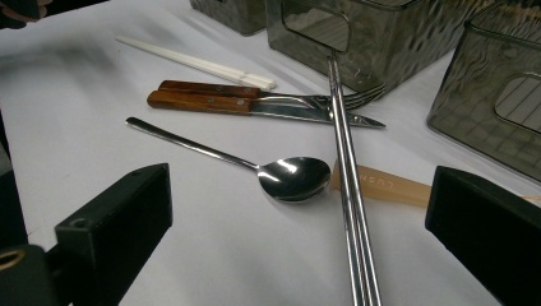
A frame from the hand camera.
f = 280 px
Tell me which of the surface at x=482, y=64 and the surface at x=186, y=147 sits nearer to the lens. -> The surface at x=482, y=64
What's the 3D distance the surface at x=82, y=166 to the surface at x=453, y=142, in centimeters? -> 27.9 centimeters
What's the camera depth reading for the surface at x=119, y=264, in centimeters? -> 6.5 centimeters
